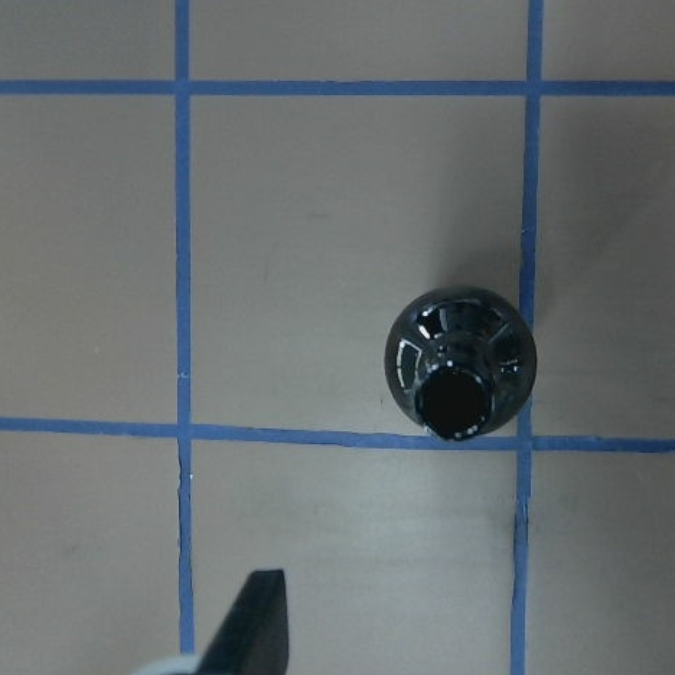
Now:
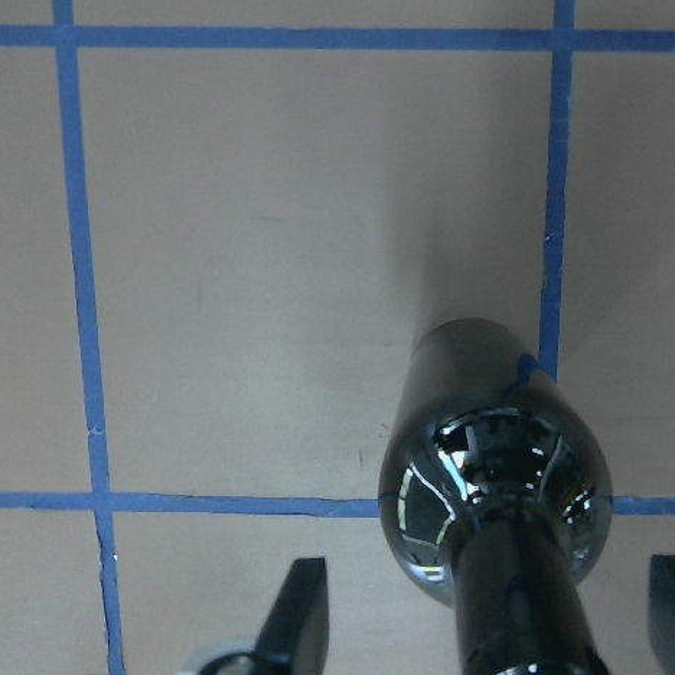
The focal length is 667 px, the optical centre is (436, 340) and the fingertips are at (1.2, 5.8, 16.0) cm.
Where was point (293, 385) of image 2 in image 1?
[332, 342]
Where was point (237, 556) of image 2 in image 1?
[284, 478]
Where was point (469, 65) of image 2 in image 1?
[466, 106]
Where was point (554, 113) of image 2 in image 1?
[528, 140]
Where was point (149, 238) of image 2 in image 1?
[232, 230]
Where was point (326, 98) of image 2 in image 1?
[362, 130]
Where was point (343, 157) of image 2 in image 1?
[374, 172]
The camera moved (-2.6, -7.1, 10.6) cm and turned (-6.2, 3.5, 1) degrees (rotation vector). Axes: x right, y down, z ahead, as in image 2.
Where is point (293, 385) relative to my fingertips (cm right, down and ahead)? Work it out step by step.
Match in image 1: (332, 342)
Lens distortion: small
Without the rotation = (332, 342) rotated by (6.2, -3.5, -1) degrees = (289, 271)
Shift in y = 271 - 385 = -114 px
Pixels from centre = 271 - 340 = -69 px
Depth = (focal length × move down - pixels from centre × move ahead) / shift = (667 × (-7.1) - (-69) × 10.6) / (-114) = (-4735.7 - (-731.4)) / (-114) = -4004.3 / (-114) = 35.1 cm
Right of the camera = (x - centre x) × depth / focal length = (293 - 436) × 35.1 / 667 = -7.5 cm
Down from the camera = (y - centre y) × depth / focal length = (385 - 340) × 35.1 / 667 = 2.4 cm
Offset = (right, down, depth) - fingertips = (-7.5, 2.4, 35.1) - (1.2, 5.8, 16.0) = (-8.7, -3.4, 19.1) cm
Would closing now pinch that exact spot? no
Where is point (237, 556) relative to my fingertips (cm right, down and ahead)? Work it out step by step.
Match in image 1: (284, 478)
Lens distortion: small
Without the rotation = (284, 478) rotated by (6.2, -3.5, -1) degrees = (245, 409)
Shift in y = 409 - 556 = -147 px
Pixels from centre = 409 - 340 = 69 px
Depth = (focal length × move down - pixels from centre × move ahead) / shift = (667 × (-7.1) - 69 × 10.6) / (-147) = (-4735.7 - 731.4) / (-147) = -5467.1 / (-147) = 37.2 cm
Right of the camera = (x - centre x) × depth / focal length = (237 - 436) × 37.2 / 667 = -11.1 cm
Down from the camera = (y - centre y) × depth / focal length = (556 - 340) × 37.2 / 667 = 12.0 cm
Offset = (right, down, depth) - fingertips = (-11.1, 12.0, 37.2) - (1.2, 5.8, 16.0) = (-12.3, 6.2, 21.2) cm
Would closing now pinch that exact spot? no
